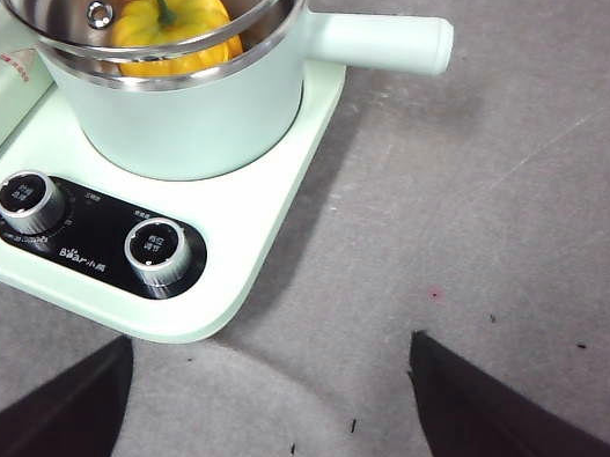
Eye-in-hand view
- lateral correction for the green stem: Left.
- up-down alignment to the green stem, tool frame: Up: 3.0 inches.
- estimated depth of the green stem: 12.5 inches.
